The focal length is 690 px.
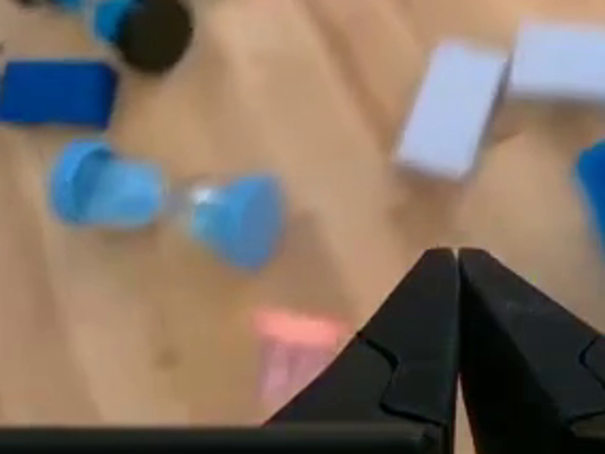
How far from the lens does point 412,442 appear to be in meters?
0.036

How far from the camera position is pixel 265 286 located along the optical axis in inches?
13.23

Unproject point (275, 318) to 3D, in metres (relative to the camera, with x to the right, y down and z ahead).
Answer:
(-0.010, 0.037, 0.290)

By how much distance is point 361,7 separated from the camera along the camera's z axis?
1.160 feet

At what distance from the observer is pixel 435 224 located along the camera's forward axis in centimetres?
31.5

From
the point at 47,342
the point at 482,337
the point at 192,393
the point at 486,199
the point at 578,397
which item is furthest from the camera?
the point at 47,342

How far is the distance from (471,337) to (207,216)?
0.233 m

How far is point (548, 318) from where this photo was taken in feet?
0.254

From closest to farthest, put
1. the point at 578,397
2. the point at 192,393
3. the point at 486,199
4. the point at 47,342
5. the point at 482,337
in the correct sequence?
the point at 578,397 < the point at 482,337 < the point at 486,199 < the point at 192,393 < the point at 47,342

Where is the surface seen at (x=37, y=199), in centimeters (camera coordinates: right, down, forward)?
(-13.8, -1.5, 39.0)

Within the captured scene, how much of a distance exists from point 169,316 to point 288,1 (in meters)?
0.173

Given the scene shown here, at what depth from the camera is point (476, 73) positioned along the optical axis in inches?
12.16

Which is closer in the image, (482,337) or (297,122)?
(482,337)

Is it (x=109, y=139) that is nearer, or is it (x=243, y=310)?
(x=243, y=310)

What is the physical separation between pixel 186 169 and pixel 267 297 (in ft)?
0.267

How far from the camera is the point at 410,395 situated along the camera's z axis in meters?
0.063

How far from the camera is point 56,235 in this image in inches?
15.00

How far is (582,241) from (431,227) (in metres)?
0.067

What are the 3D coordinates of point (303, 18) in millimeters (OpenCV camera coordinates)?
(1, -110, 363)

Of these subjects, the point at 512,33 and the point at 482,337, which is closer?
the point at 482,337

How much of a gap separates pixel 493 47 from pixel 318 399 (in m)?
0.294

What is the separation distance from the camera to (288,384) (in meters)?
0.317

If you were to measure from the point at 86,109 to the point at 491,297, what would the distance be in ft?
1.075
